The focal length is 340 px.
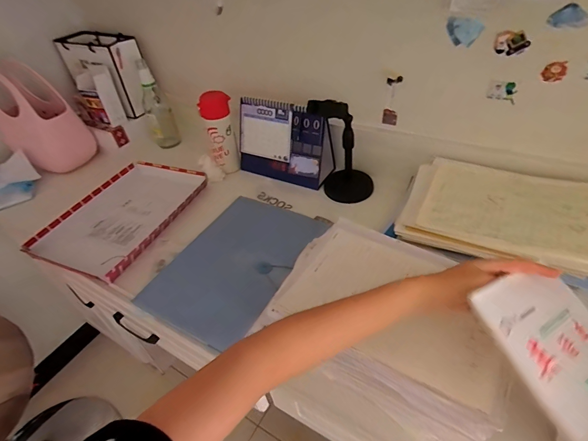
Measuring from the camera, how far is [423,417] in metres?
0.398

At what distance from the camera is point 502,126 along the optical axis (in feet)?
2.003

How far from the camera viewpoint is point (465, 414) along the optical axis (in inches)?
14.41

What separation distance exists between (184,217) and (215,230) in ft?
0.313

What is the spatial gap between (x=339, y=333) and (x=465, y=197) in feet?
1.269

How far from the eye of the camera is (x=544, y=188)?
58.4 centimetres

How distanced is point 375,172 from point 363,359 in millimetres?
463

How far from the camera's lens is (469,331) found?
361mm

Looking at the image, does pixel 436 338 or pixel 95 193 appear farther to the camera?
pixel 95 193

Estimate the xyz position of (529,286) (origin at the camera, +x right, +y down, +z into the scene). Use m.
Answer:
(0.265, 0.074, 0.383)

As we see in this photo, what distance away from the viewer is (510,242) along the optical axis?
0.504 m

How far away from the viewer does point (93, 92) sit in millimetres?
848

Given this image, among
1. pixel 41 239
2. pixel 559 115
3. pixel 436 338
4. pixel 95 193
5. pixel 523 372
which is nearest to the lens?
pixel 523 372

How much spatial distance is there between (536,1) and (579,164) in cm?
26.8

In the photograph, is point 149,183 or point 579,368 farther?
point 149,183

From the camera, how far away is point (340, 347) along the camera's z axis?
0.362 meters

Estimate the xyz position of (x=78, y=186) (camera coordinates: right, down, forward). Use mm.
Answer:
(-583, -93, 921)

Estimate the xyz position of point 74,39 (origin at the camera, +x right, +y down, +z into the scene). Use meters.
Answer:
(-0.606, -0.499, 0.942)

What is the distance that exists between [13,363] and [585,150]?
48.55 inches

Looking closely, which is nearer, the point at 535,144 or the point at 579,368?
the point at 579,368

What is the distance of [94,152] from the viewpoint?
3.286ft

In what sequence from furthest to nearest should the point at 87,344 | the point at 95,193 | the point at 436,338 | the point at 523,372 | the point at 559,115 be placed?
the point at 87,344
the point at 95,193
the point at 559,115
the point at 436,338
the point at 523,372

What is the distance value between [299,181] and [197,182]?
0.792 feet
